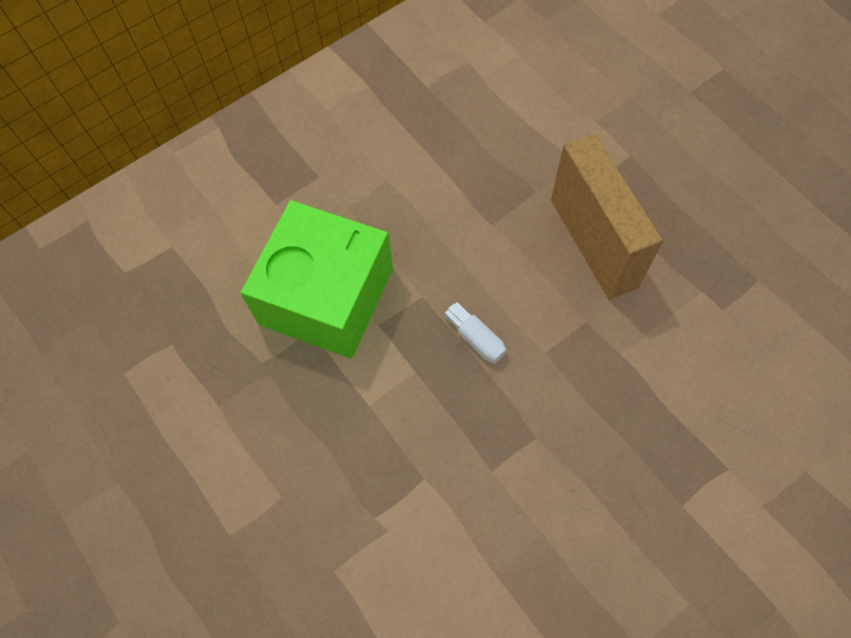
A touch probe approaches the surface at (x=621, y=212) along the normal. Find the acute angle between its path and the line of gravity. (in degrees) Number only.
0
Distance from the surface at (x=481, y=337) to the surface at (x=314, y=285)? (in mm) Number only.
115
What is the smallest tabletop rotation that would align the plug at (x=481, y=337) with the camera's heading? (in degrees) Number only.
39
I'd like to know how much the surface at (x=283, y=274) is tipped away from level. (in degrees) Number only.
0
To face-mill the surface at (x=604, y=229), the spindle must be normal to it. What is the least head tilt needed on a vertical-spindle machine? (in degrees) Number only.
90
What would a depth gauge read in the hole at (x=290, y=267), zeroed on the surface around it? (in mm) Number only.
5
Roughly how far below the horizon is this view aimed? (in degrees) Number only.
66
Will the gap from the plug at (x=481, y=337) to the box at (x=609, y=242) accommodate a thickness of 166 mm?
No
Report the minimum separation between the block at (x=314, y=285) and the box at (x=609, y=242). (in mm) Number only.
128
